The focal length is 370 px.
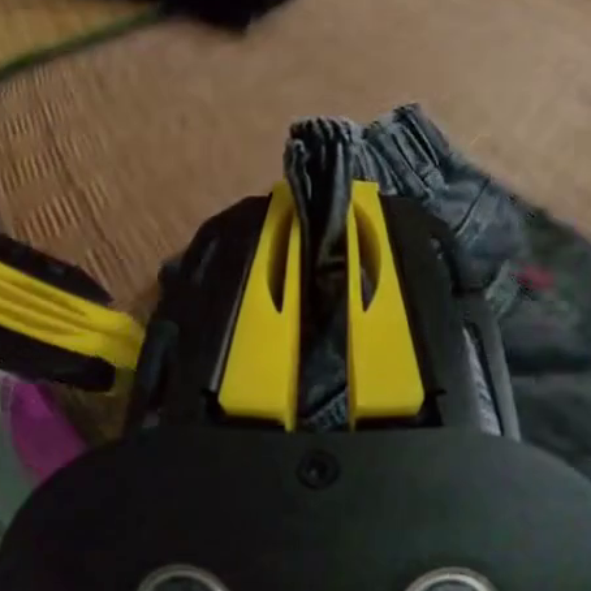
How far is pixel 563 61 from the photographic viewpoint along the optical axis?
0.51 meters

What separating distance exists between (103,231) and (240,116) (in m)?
0.18

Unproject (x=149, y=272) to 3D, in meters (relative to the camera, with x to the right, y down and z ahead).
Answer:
(-0.119, -0.014, 0.291)

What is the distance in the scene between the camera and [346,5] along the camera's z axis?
476 millimetres

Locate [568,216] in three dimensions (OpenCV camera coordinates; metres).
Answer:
(0.316, -0.072, 0.349)

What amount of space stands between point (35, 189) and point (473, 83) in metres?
0.57

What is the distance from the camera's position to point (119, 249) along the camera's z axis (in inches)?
11.65

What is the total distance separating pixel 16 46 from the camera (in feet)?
1.20

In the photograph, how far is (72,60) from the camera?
0.37 meters

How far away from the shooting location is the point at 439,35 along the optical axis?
0.47 metres

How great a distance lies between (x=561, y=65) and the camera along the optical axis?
1.637 feet

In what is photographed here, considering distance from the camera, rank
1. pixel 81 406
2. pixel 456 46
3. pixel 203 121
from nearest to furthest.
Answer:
pixel 81 406 < pixel 203 121 < pixel 456 46

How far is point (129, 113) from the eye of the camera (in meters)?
0.35

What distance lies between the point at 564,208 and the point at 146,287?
1.465 ft

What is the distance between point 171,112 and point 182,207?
0.418 ft

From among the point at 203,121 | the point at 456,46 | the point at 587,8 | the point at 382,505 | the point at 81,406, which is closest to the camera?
the point at 382,505

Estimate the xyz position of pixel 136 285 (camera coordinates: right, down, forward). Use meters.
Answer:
(-0.128, -0.003, 0.287)

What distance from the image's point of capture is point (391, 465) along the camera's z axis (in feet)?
0.18

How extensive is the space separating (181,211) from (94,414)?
0.18 metres

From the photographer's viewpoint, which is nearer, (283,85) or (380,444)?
(380,444)

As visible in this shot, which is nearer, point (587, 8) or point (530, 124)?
point (530, 124)

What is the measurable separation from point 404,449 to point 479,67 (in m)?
0.60

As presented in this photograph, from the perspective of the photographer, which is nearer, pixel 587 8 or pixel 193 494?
pixel 193 494
